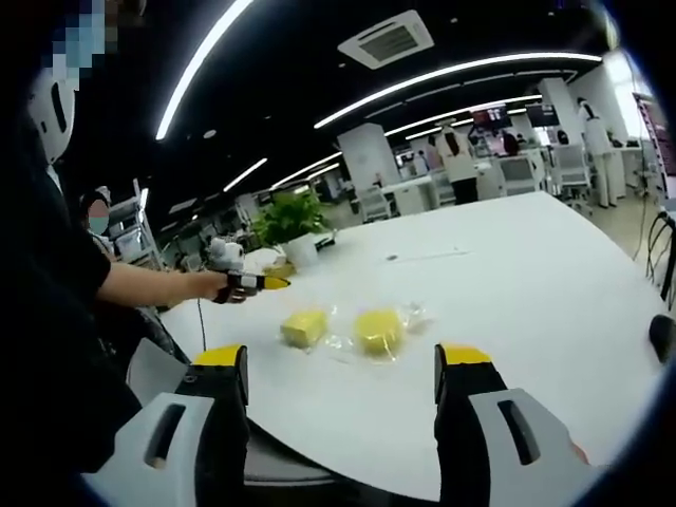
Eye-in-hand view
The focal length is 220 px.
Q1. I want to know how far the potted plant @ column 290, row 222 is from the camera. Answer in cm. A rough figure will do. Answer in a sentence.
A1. In this image, the depth of the potted plant @ column 290, row 222 is roughly 89 centimetres.

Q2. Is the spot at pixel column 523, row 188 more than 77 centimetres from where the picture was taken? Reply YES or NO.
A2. YES

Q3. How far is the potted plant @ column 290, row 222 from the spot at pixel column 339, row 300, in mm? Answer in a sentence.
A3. The straight-line distance between the potted plant @ column 290, row 222 and the spot at pixel column 339, row 300 is 452 millimetres.

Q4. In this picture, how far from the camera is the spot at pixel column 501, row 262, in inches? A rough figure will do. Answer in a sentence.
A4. The depth of the spot at pixel column 501, row 262 is 16 inches.

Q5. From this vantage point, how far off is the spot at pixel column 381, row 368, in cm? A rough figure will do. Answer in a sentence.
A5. The spot at pixel column 381, row 368 is at a depth of 30 centimetres.

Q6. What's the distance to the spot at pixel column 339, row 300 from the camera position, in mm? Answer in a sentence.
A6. In camera coordinates, the spot at pixel column 339, row 300 has a depth of 561 millimetres.

